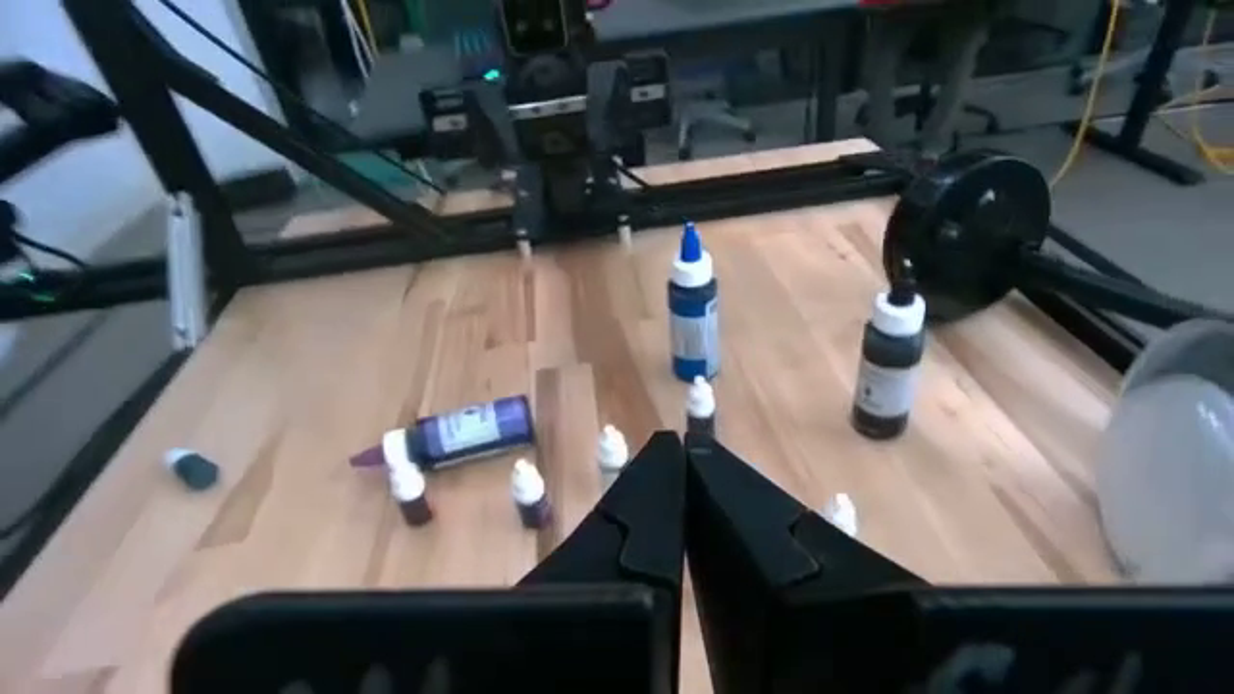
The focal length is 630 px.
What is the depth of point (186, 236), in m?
0.601
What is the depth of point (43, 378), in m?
0.566
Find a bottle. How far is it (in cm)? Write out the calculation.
Pixel: (893, 344)
Endpoints: (862, 345), (920, 355)
Size in the image = sqrt((920 - 862)^2 + (355 - 345)^2) = 59 px
Actual size: about 3.3 cm
Depth = focal length * actual size / size in the image = 630 * 3.3 / 59 = 35.2 cm
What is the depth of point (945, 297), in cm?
47.4
